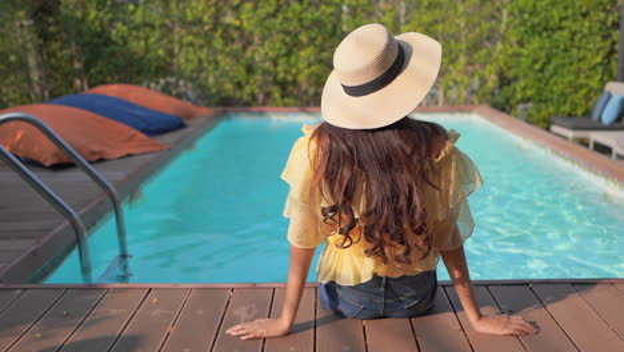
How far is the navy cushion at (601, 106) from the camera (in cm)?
725.0
